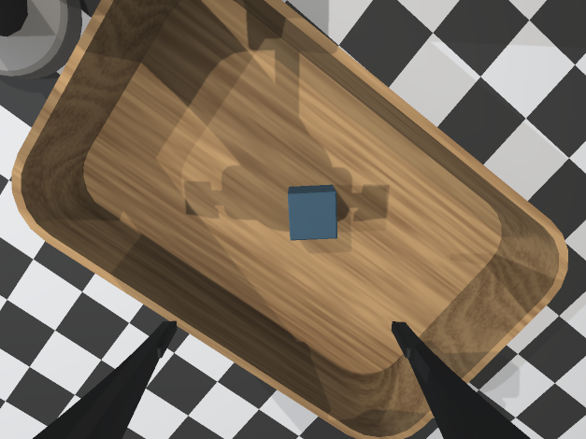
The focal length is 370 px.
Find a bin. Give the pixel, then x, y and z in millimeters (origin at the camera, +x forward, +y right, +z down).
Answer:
[206,208], at (294, -68, -8)

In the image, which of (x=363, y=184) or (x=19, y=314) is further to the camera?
(x=19, y=314)

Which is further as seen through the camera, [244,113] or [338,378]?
[338,378]

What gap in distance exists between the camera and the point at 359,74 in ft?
0.672

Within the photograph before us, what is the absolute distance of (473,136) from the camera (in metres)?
0.280

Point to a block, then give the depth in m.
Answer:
(312,212), 0.259 m

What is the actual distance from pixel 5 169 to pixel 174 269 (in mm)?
154

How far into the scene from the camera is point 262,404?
1.119 feet

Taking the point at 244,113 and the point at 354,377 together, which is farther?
the point at 354,377

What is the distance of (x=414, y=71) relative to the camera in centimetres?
26.9

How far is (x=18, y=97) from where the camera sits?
27.8cm

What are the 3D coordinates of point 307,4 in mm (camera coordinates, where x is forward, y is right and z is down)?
(260, 10, -150)

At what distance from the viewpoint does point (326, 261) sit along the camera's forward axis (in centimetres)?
30.3

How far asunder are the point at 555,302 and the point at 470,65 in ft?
0.677

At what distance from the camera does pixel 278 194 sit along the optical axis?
290 millimetres

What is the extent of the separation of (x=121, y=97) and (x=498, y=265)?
31.1 centimetres

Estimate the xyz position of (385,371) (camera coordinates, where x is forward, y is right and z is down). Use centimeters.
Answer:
(32.5, 8.1, 13.2)

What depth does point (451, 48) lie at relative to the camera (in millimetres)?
265

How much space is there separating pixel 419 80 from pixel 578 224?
0.172m
